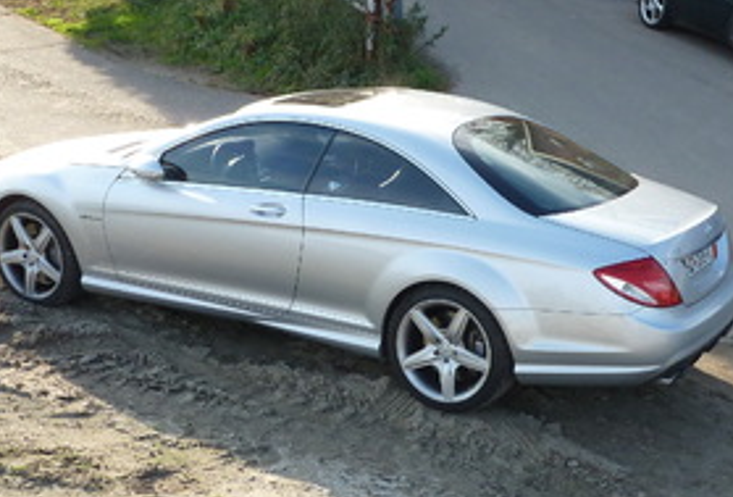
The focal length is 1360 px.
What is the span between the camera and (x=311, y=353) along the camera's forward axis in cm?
784

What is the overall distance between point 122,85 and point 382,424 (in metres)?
9.03

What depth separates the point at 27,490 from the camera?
6120mm

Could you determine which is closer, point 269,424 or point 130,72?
point 269,424

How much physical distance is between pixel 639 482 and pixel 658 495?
0.15 metres

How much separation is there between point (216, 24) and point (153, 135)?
855 cm

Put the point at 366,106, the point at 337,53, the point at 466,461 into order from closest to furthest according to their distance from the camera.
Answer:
the point at 466,461, the point at 366,106, the point at 337,53

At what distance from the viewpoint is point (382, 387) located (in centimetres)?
730

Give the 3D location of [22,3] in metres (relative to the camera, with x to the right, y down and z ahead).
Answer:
(-4.80, -3.41, 19.46)

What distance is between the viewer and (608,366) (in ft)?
22.0

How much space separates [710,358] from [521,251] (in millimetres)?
2178

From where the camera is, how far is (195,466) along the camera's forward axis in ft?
21.1

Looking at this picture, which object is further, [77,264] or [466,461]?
[77,264]

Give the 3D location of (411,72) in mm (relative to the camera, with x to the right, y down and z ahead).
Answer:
(502, -1949, 15144)

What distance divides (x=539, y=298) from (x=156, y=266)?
7.86 ft

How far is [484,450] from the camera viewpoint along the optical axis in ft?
22.1

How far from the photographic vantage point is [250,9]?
657 inches

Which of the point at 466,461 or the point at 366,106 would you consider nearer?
the point at 466,461

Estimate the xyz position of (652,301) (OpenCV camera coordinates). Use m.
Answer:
(1.42, 0.26, 6.65)

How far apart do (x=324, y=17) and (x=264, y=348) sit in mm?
8263

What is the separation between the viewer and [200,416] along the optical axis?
7.00 meters

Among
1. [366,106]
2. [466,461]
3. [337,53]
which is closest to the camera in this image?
[466,461]

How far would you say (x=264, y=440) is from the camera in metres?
6.75
